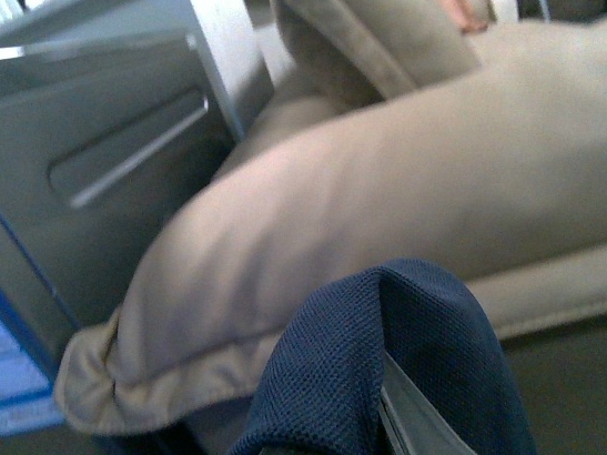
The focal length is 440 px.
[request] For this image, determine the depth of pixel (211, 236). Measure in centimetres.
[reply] 26.5 centimetres
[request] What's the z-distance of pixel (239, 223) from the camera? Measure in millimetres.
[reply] 261 millimetres
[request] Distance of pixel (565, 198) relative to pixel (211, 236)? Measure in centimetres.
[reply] 18.8 centimetres
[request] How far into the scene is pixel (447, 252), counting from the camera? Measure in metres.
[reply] 0.215 metres
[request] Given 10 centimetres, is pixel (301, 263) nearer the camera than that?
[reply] no
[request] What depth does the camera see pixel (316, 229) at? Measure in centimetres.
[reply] 23.9 centimetres
